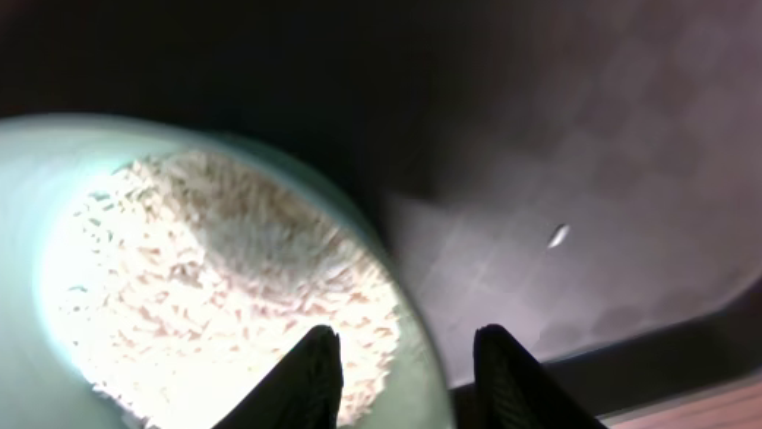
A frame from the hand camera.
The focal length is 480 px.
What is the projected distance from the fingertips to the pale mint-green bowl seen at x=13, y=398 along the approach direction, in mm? 10 millimetres
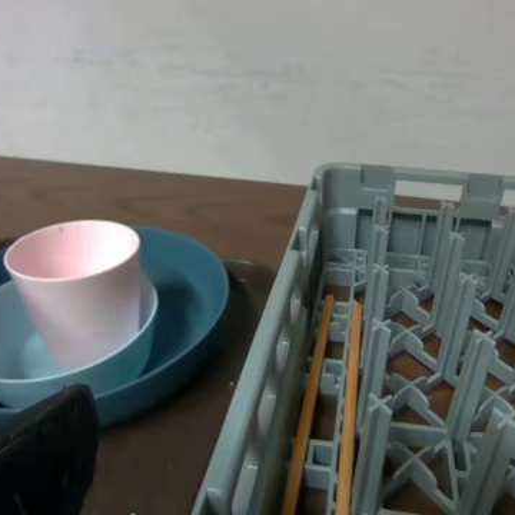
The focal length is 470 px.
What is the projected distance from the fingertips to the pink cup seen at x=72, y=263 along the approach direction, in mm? 211 millimetres
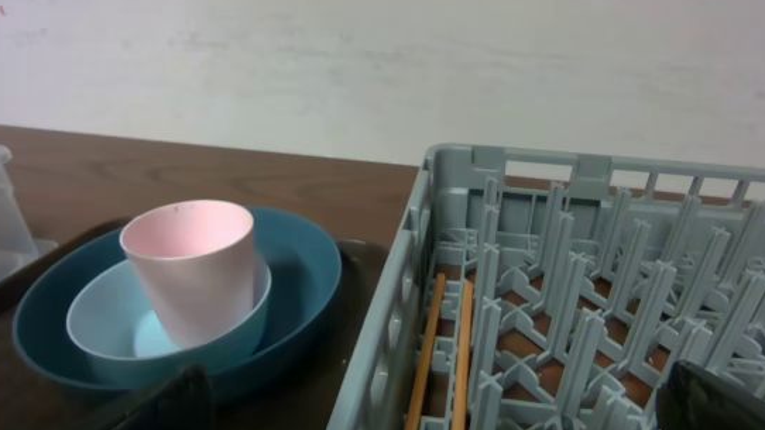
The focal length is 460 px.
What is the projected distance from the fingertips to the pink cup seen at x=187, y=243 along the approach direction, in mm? 210 millimetres
